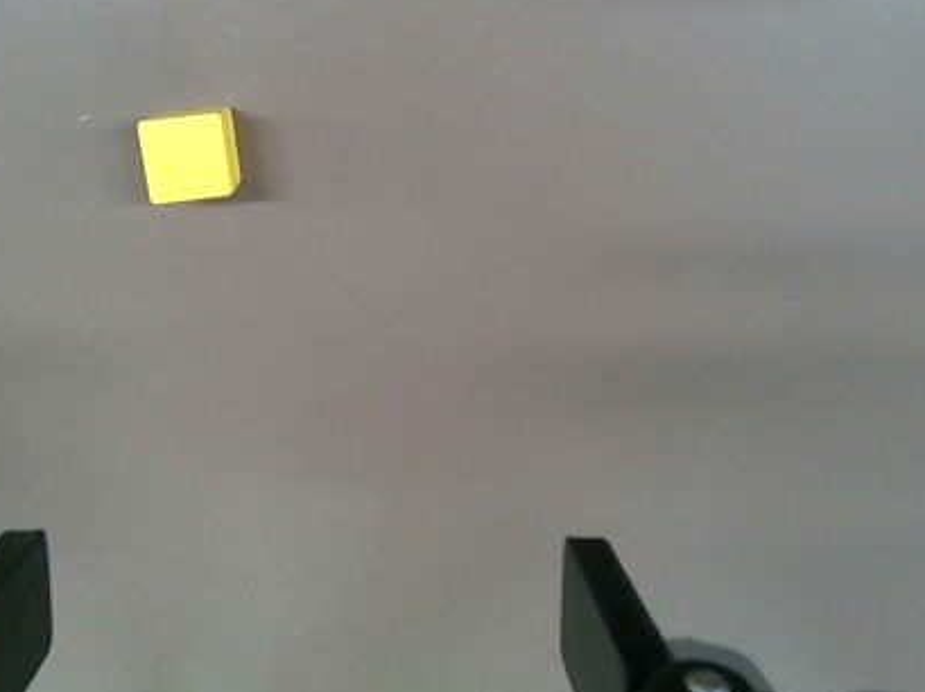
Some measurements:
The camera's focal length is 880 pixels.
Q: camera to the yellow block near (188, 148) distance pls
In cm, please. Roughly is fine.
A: Roughly 52 cm.
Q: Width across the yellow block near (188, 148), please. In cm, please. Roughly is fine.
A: Roughly 6 cm.
